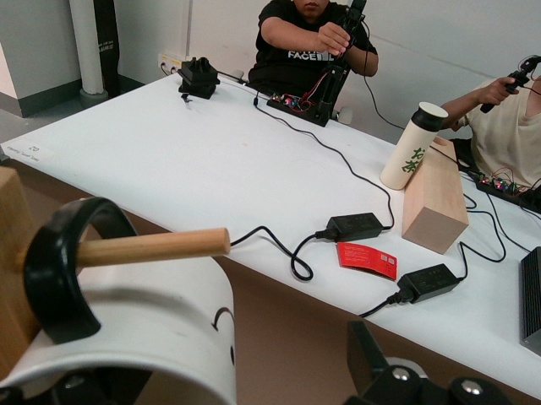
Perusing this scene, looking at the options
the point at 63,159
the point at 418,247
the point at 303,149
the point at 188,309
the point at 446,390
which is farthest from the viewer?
the point at 303,149

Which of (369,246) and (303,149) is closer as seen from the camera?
(369,246)

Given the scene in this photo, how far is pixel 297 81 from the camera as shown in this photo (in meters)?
1.31

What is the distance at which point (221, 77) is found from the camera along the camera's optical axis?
1.11m

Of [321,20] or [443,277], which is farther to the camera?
[321,20]

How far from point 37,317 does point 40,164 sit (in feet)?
2.00

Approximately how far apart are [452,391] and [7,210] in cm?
15.1

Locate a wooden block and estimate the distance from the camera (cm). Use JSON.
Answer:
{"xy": [434, 202], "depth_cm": 65.6}

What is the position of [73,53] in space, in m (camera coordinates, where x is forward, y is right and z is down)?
(1.907, -1.177, -0.899)

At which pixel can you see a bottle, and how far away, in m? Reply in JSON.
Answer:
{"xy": [412, 148], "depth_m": 0.767}

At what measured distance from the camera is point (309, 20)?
124.8 centimetres

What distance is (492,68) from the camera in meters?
1.57

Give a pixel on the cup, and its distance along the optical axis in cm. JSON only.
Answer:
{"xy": [127, 321], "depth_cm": 12.0}

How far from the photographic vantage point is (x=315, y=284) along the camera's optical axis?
547mm

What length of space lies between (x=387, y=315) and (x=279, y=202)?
0.976 feet

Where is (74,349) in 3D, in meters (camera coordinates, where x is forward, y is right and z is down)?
(0.107, -0.066, 0.047)

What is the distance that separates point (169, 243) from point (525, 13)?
1.93 metres

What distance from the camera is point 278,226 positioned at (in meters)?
0.63

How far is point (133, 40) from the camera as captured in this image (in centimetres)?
208.0

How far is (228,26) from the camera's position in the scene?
1847 millimetres
